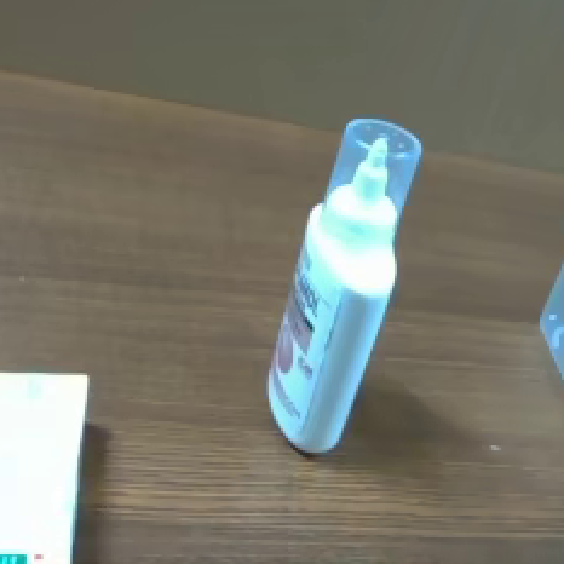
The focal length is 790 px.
Operator: What's the small white bottle located at (347, 267)'s width? No need to be exact. Tell me briefly.
Robot: Measured across, the small white bottle located at (347, 267) comes to 37 mm.
Operator: Find the distance between the small white bottle located at (347, 267) and the camera. No need to be exact. Tell me briefly.
Robot: The small white bottle located at (347, 267) has a depth from the camera of 288 mm.
